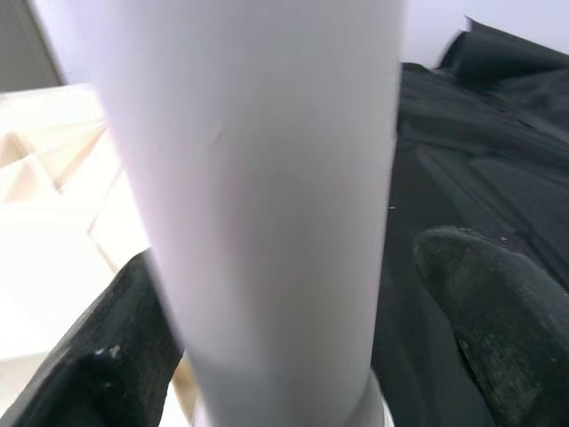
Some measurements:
(1) Depth check: which is nearer the camera, point <38, 50> or point <318, 404>?
1: point <318, 404>
2: point <38, 50>
Solution: 1
(2) Point <110, 321> is it farther from camera than point <565, 145>?
1: No
2: Yes
Solution: 1
